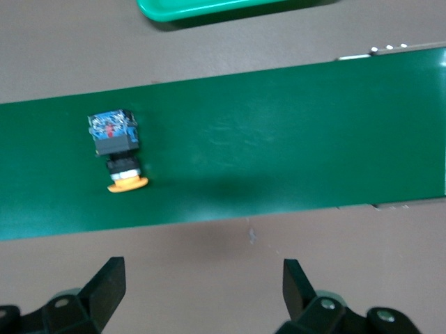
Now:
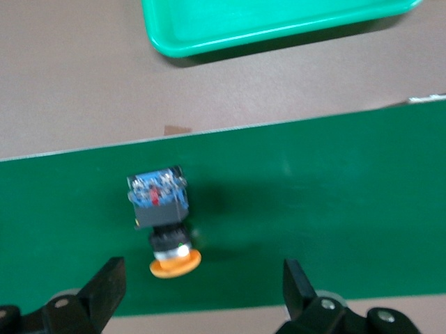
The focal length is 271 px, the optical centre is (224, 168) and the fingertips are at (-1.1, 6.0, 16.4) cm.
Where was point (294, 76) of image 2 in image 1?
[258, 41]
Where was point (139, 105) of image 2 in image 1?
[129, 63]
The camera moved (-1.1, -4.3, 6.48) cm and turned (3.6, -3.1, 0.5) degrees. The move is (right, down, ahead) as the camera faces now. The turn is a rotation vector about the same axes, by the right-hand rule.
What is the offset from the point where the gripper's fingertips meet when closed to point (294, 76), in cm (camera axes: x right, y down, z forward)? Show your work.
Same point in image 1: (258, 41)
Lens distortion: small
With the camera's turn undone = (258, 41) rotated by (-3.6, 3.1, -0.5) degrees = (271, 60)
Parallax in x = 271 - 294 = -23 px
Pixels from centre = 271 - 224 = 47 px
Depth = (focal length * move right - pixels from centre * move ahead) / parallax = (271 * (-1.1) - 47 * 6.48) / (-23) = (-298.1 - 304.56) / (-23) = -602.66 / (-23) = 26.2 cm
Right of the camera = (x - centre x) * depth / focal length = (294 - 224) * 26.2 / 271 = 6.8 cm
Down from the camera = (y - centre y) * depth / focal length = (76 - 168) * 26.2 / 271 = -8.9 cm
Offset = (right, down, depth) - fingertips = (6.8, -8.9, 26.2) - (-1.1, 6.0, 16.4) = (7.9, -14.9, 9.8) cm
Between the fingers? no
